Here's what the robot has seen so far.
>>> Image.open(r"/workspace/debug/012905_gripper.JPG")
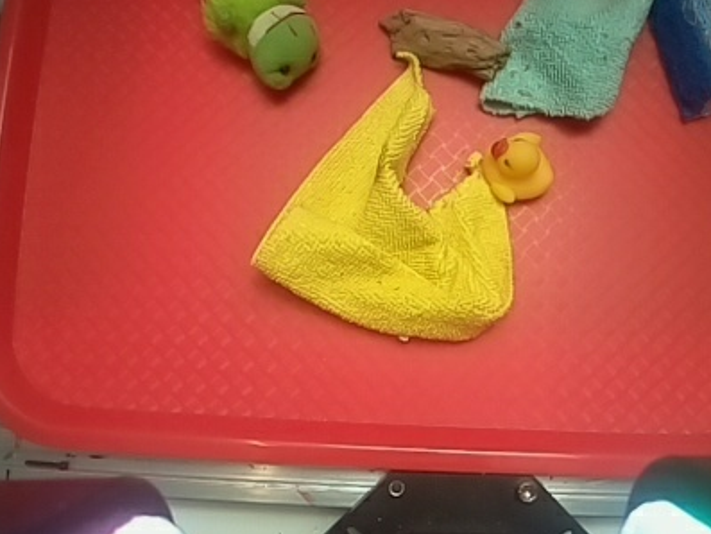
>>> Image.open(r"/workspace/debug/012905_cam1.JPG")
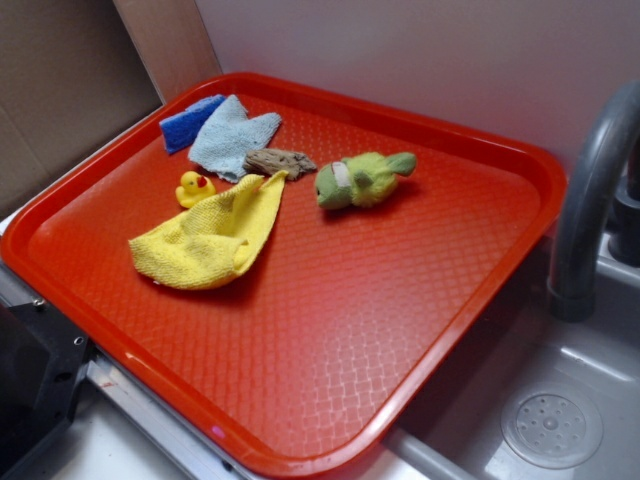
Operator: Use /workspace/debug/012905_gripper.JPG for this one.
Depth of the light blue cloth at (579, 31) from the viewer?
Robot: 29.9 cm
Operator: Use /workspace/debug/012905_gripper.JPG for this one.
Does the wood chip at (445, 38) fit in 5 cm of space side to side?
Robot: yes
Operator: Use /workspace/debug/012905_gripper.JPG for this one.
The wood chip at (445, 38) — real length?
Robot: 6.6 cm
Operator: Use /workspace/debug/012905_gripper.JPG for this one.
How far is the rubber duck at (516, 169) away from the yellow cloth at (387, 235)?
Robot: 7.2 cm
